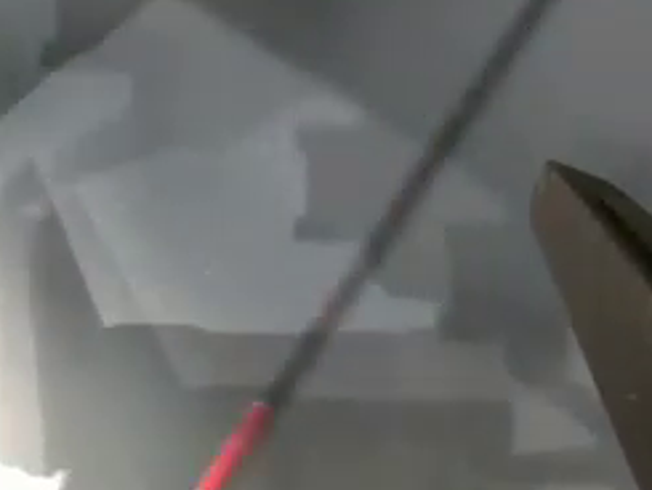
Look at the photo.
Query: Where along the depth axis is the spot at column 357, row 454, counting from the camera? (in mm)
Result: Somewhere near 170 mm.
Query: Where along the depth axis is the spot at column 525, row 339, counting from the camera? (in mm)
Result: Somewhere near 180 mm.
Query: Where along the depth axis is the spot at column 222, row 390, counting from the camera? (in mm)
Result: Somewhere near 168 mm.
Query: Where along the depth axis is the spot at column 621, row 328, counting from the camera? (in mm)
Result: Somewhere near 110 mm.
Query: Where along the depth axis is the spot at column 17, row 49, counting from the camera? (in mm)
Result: Somewhere near 173 mm.
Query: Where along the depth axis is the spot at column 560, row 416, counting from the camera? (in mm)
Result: Somewhere near 178 mm.
